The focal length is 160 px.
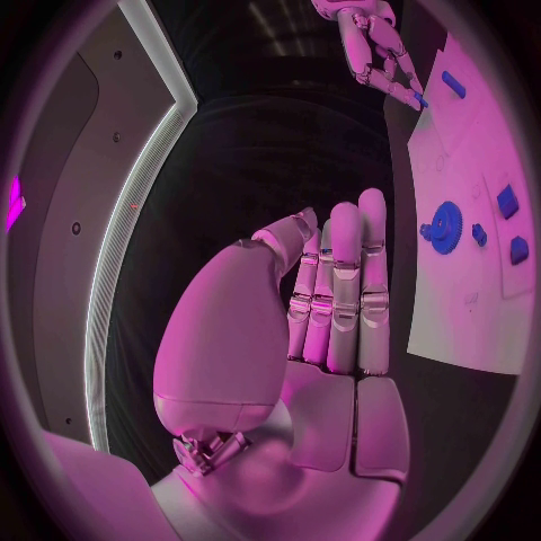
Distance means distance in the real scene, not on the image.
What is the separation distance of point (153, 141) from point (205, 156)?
0.56 meters

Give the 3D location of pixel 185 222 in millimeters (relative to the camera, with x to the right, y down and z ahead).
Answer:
(-480, -216, 752)

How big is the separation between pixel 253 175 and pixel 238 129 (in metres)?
0.36

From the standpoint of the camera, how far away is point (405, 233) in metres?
0.28

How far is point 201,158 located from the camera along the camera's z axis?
32.26 inches

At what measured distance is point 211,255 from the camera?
2.241ft

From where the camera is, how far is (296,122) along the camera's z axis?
2.330 ft

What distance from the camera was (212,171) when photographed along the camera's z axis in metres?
0.77

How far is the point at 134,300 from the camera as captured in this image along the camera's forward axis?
747 millimetres

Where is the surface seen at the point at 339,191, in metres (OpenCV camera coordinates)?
(0.291, -0.283, 0.604)

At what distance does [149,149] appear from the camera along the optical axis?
0.81 metres

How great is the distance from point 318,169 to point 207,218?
568 mm

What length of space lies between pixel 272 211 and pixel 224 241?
0.786 ft

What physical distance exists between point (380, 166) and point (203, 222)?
911 mm

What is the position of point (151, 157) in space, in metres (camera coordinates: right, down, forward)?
(-0.936, -0.708, 0.843)

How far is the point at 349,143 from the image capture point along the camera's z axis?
0.63 metres

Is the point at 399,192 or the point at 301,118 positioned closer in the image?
the point at 399,192

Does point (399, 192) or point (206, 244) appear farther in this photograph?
point (206, 244)

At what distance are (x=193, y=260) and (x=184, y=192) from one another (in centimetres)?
38.4

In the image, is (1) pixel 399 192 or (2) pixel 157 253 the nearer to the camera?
(1) pixel 399 192

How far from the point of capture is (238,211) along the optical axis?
0.69 metres
